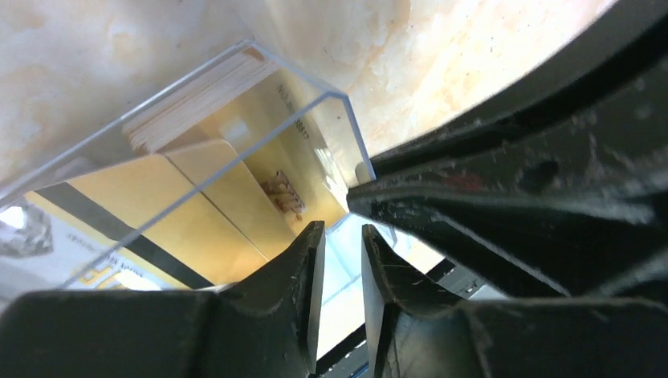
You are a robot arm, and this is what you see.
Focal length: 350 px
Q: For this image, determine the depth of the spot at pixel column 162, row 62. I need it in centimeters. Reply in plain English.
A: The range from the camera to the spot at pixel column 162, row 62 is 12.5 cm.
Q: For this image, determine the depth of the spot at pixel column 16, row 54. I need it in centimeters. Reply in plain English.
A: The range from the camera to the spot at pixel column 16, row 54 is 10.3 cm.
Q: For this image, determine the depth of the spot at pixel column 26, row 249. I need it in centimeters. Reply in plain English.
A: The range from the camera to the spot at pixel column 26, row 249 is 12.7 cm.
Q: For this image, determine the depth of the spot at pixel column 384, row 364. I need it in centimeters. Reply in plain English.
A: The range from the camera to the spot at pixel column 384, row 364 is 8.5 cm.
Q: For this image, determine the depth of the spot at pixel column 208, row 64. I need it in centimeters. Reply in plain English.
A: The range from the camera to the spot at pixel column 208, row 64 is 13.1 cm.
